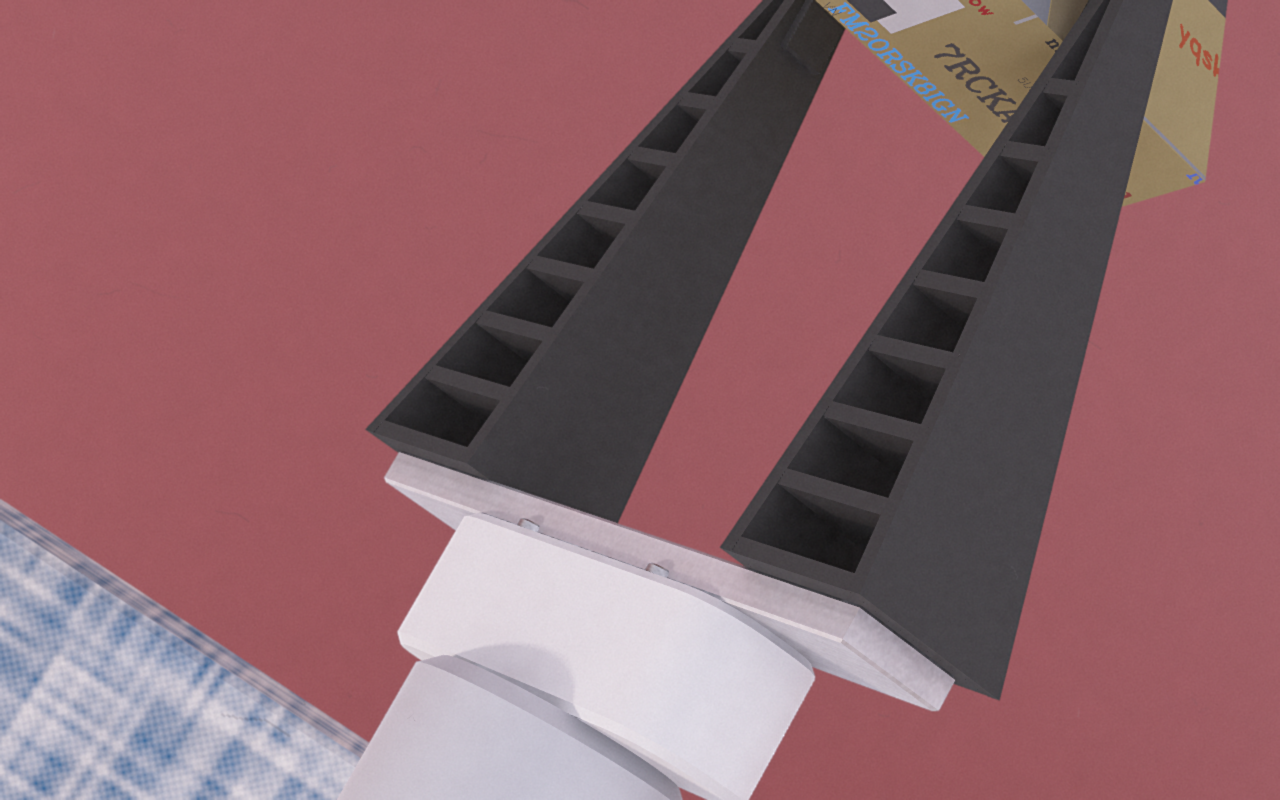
Prompt: Could you tell me how far apart the spot at <569, 488> and the spot at <73, 311> really are (cm)?
Response: 85.3 cm.

Prompt: How far is the spot at <1043, 233> from where the picture was taken (cm)?
Response: 47.0 cm.

Prompt: How far is the spot at <1059, 568> from me, looking through this camera (cm)?
Response: 135.3 cm.

